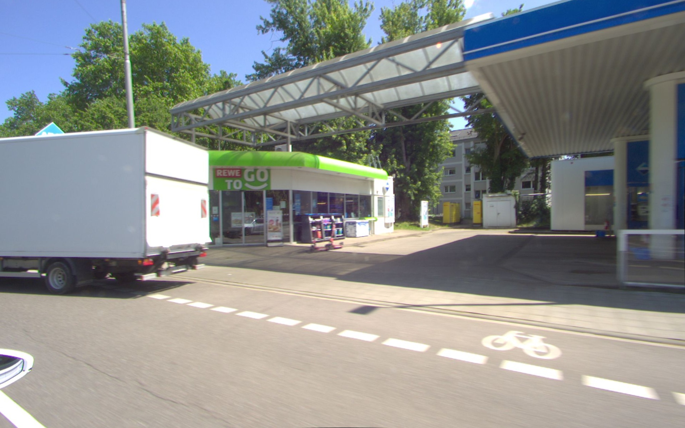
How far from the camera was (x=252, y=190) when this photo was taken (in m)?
15.7

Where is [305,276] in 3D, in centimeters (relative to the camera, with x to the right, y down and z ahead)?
(-96, 138, 906)

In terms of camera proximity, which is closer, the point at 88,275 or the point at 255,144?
the point at 88,275

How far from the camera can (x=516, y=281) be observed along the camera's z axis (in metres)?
7.66

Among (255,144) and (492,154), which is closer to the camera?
(255,144)

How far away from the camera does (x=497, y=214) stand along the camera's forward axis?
28.7 meters

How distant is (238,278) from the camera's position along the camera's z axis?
30.1 feet

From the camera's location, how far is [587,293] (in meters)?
6.51

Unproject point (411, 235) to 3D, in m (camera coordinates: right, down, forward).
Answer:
(4.49, 0.93, 22.88)

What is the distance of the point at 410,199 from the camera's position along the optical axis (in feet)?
103

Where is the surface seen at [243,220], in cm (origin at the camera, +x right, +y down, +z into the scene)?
(-444, 1, 1566)

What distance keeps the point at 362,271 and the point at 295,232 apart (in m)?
7.85

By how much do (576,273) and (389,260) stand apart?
5.06m

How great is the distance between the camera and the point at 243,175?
50.9 feet

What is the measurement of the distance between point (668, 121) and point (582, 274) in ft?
15.0

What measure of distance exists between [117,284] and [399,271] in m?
7.07

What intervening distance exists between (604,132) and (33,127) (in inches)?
2418

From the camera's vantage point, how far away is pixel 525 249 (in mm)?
14140

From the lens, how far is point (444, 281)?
7896 mm

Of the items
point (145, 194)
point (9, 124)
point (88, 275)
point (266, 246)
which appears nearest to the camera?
point (145, 194)

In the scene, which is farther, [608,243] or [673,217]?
[608,243]

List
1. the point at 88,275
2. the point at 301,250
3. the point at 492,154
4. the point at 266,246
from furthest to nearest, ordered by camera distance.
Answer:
the point at 492,154 → the point at 266,246 → the point at 301,250 → the point at 88,275

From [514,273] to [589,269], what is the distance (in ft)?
6.56
